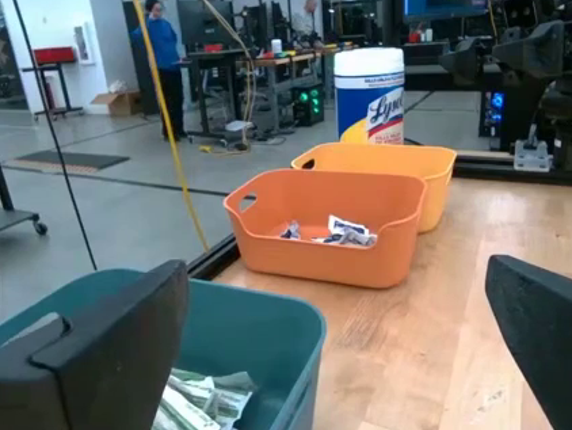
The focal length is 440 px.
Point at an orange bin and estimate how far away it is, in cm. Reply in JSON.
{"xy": [376, 200], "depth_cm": 53.7}
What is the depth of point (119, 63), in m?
4.86
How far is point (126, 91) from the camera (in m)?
4.93
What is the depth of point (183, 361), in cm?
32.9
